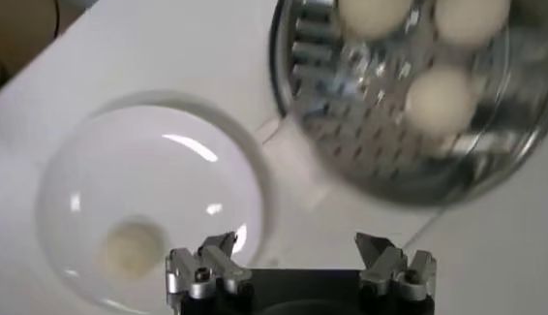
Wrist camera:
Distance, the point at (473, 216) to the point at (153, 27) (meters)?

The distance is about 0.612 m.

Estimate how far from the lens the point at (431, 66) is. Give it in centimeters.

It's 35.8 cm away.

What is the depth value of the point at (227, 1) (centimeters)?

The camera is 46.5 cm from the point at (227, 1).

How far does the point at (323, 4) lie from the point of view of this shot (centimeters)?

Somewhere near 33.1 cm.

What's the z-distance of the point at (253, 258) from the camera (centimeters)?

I'd say 51.3 cm.

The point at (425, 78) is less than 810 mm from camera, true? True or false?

true

